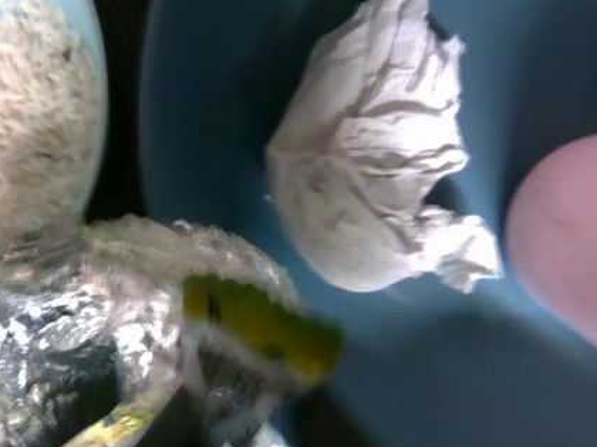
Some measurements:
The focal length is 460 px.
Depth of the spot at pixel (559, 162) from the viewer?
approx. 14 cm

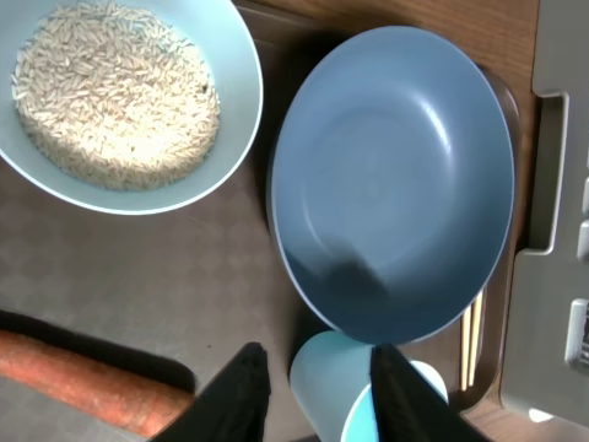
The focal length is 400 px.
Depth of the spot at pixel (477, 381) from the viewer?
approx. 36 cm

